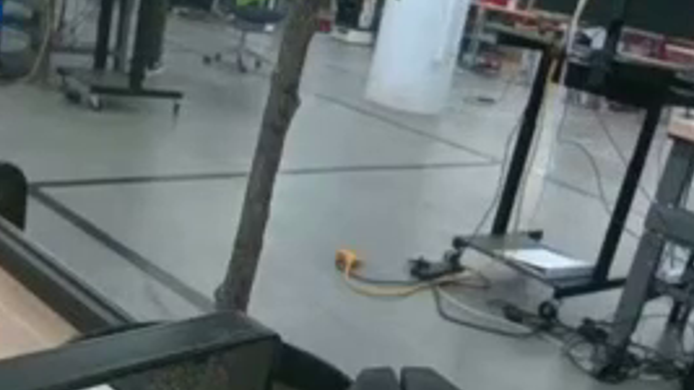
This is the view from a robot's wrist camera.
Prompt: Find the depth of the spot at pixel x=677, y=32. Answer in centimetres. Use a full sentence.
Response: Looking through the camera, the spot at pixel x=677, y=32 is about 299 cm away.

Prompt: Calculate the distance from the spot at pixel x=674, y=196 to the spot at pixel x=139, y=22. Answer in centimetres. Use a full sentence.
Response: The estimated distance from the spot at pixel x=139, y=22 to the spot at pixel x=674, y=196 is 316 cm.

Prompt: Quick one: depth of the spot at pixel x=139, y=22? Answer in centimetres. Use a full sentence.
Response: From the lens, the spot at pixel x=139, y=22 is about 483 cm away.

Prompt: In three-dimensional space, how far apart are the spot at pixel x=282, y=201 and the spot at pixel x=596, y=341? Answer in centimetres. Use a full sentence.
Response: Between the spot at pixel x=282, y=201 and the spot at pixel x=596, y=341, the distance is 155 cm.

